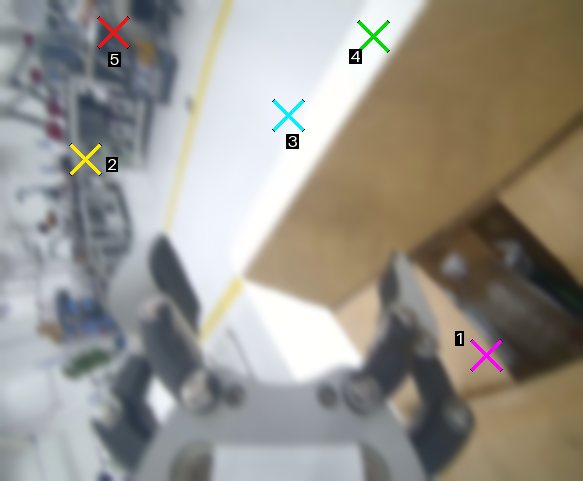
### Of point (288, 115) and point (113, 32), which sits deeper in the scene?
Point (113, 32)

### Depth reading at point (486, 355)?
0.16 m

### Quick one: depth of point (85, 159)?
2.71 m

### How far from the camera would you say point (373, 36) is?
0.32 m

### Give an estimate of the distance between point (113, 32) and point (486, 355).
3.67 m

